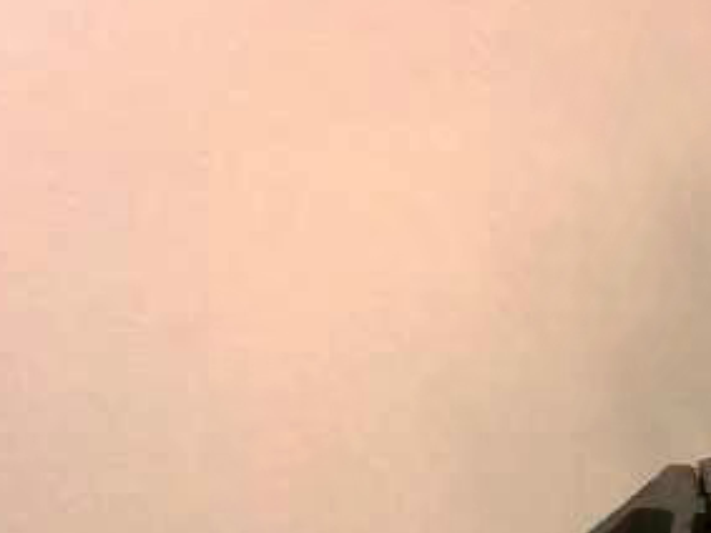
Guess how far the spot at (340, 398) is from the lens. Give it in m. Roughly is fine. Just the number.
0.44

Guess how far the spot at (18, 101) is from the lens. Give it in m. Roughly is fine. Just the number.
0.53

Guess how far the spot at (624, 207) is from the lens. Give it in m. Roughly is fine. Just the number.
0.44

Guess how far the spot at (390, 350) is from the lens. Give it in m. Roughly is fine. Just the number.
0.44

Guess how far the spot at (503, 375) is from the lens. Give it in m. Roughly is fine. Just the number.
0.43

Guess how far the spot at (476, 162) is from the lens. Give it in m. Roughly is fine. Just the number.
0.47

